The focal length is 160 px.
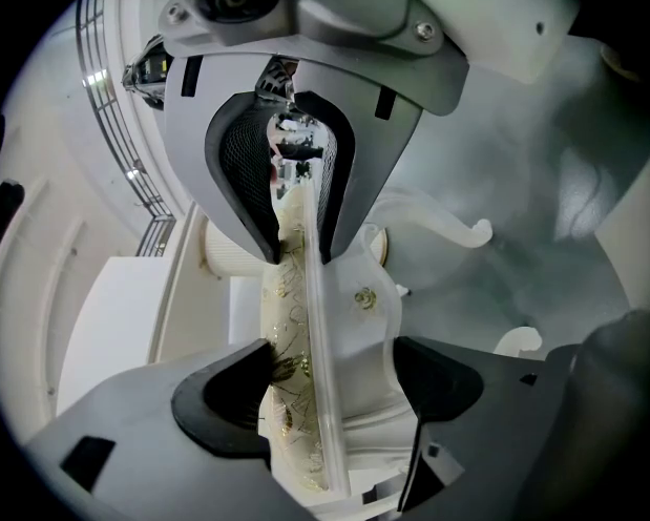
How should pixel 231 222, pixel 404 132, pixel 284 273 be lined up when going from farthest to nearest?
1. pixel 284 273
2. pixel 231 222
3. pixel 404 132

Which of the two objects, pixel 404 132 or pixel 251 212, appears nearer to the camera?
pixel 404 132

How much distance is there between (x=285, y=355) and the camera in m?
0.107

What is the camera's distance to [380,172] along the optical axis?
7.2 cm

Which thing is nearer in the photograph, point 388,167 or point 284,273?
point 388,167

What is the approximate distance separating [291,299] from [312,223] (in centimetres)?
7.2

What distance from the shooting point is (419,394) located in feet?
0.246

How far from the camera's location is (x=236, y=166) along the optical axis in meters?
0.073

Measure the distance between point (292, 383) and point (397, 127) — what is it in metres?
0.167

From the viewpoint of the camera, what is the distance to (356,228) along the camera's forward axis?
102 millimetres

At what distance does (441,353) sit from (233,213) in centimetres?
14.0

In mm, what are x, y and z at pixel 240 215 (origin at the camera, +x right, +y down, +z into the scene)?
(-47, -25, 81)

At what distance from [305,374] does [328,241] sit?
99 millimetres

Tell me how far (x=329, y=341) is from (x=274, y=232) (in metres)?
0.091

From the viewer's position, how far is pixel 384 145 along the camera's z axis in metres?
0.061

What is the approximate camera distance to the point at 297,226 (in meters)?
0.145

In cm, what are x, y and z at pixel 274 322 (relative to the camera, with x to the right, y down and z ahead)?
(-3.9, 4.8, 11.5)

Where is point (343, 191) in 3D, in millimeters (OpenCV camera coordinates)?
(10, -36, 78)

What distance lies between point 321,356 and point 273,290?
0.211 ft

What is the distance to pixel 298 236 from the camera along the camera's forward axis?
141 mm

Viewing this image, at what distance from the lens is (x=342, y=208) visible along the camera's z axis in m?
0.086

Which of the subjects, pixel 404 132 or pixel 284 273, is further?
pixel 284 273

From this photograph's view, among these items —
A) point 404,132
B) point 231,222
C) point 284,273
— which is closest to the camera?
point 404,132
